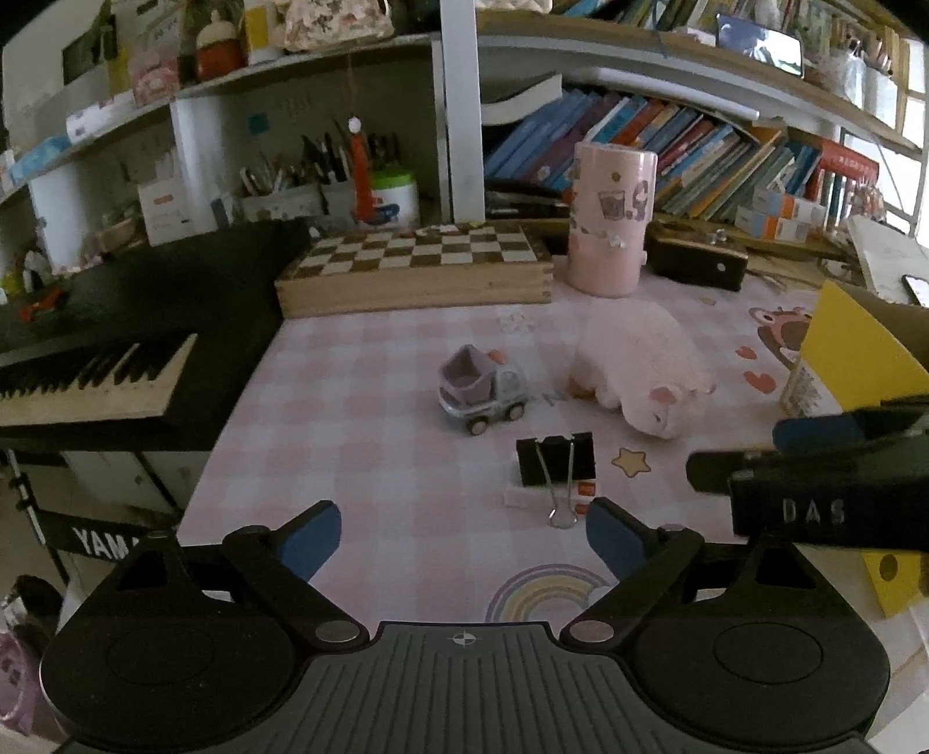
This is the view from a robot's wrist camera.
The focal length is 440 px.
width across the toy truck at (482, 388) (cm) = 6
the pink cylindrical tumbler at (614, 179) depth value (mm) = 365
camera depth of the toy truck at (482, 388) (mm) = 276
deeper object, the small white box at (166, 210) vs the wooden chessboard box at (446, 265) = small white box
